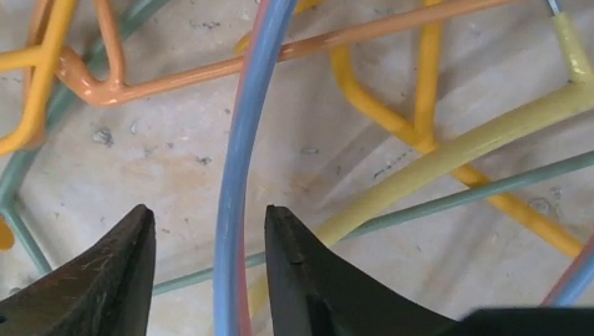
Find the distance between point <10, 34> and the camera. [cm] I'd estimate 20.4 cm.
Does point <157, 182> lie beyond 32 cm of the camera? No.
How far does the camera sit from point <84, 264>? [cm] Maybe 9.5 cm.
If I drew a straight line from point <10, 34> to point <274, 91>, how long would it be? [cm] Just about 11.1 cm.
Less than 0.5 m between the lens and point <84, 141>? Yes.
